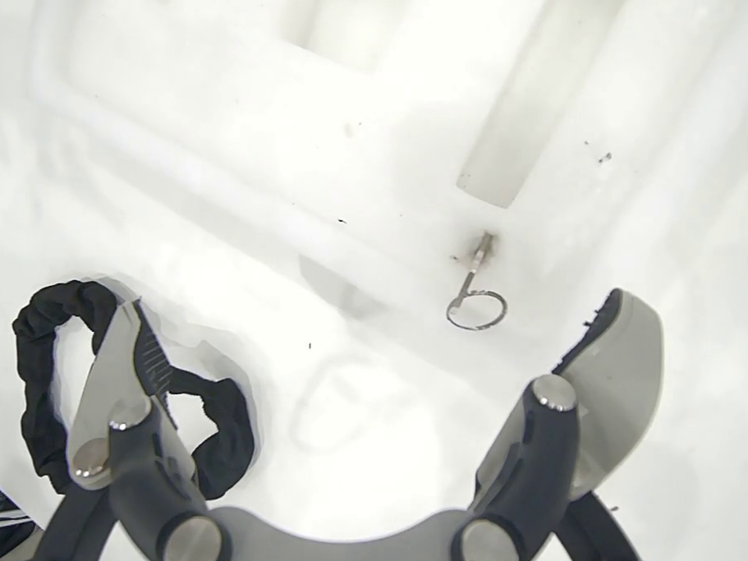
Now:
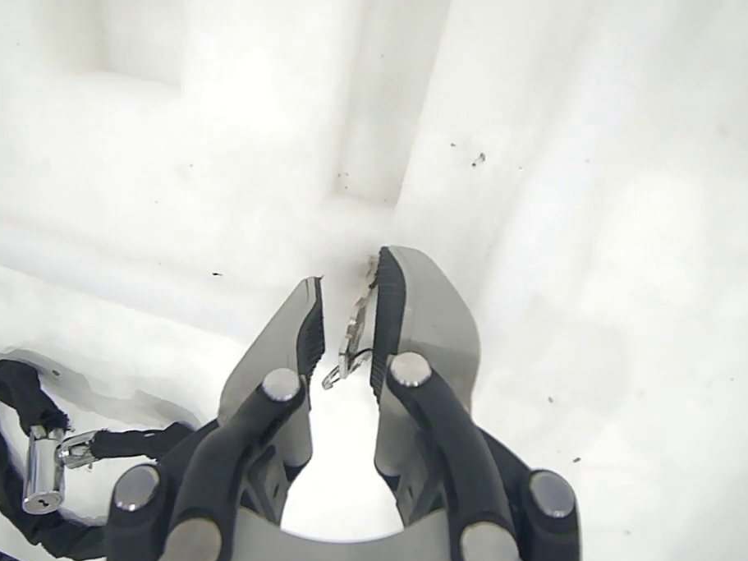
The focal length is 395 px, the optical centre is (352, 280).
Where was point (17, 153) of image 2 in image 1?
[204, 91]
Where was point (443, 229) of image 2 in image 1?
[557, 222]
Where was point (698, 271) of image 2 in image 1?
out of view
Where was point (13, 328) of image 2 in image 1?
[112, 255]
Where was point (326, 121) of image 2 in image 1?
[477, 114]
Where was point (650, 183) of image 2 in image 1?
[737, 237]
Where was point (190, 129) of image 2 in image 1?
[360, 100]
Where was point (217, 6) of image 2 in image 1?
[415, 11]
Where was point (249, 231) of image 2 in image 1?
[382, 193]
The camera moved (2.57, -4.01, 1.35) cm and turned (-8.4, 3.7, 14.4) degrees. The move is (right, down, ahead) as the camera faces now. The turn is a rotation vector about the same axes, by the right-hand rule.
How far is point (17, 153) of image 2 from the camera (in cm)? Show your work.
Same point in image 1: (204, 91)
Lens distortion: too large to triangulate
Depth ≈ 14.2 cm
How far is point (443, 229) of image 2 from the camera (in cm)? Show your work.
Same point in image 1: (557, 222)
Lens distortion: small
With the camera's turn undone = (557, 222) rotated by (8.4, -3.7, -14.4) degrees = (505, 117)
Shift in y = 117 - 229 = -112 px
Pixels from centre = 117 - 280 = -163 px
Depth = (focal length · move down - pixels from centre · move ahead) / shift = (395 · (-4.01) - (-163) · 1.35) / (-112) = (-1583.95 - (-220.05)) / (-112) = -1363.9 / (-112) = 12.2 cm
